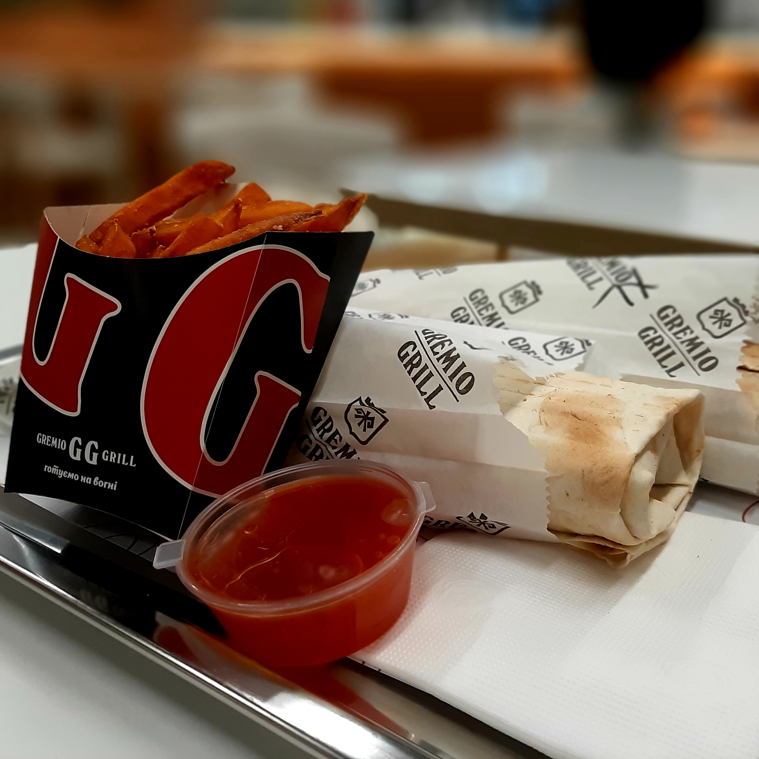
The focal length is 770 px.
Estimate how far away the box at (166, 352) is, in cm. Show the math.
Opposite edges: (207, 251), (166, 538)
Real size: about 10.6 cm
Apparent size = sqrt((207 - 166)^2 + (538 - 251)^2) = 290 px
Distance from the camera = focal length * real size / apparent size = 770 * 10.6 / 290 = 28.1 cm
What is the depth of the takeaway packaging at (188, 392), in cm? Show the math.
Opposite edges: (209, 251), (169, 537)
Real size: about 10.6 cm
Apparent size = sqrt((209 - 169)^2 + (537 - 251)^2) = 289 px
Distance from the camera = focal length * real size / apparent size = 770 * 10.6 / 289 = 28.2 cm
